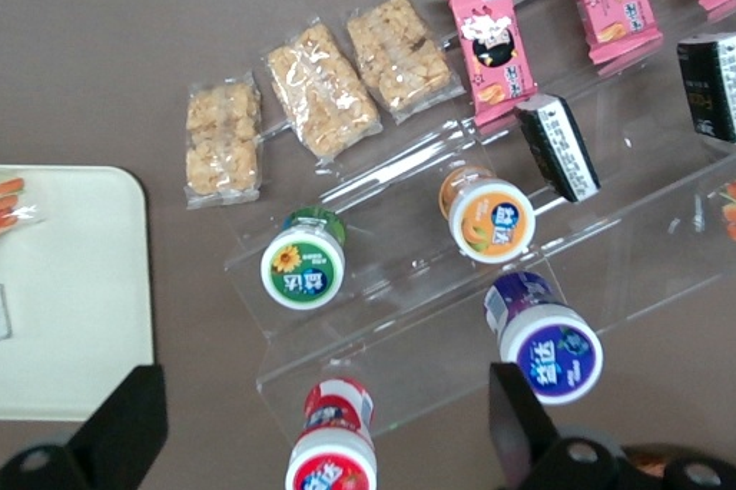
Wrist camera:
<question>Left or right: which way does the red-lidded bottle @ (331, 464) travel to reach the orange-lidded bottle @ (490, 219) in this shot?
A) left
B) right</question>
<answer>B)</answer>
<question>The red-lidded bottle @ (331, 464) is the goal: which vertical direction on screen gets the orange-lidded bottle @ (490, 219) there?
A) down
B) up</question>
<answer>A)</answer>
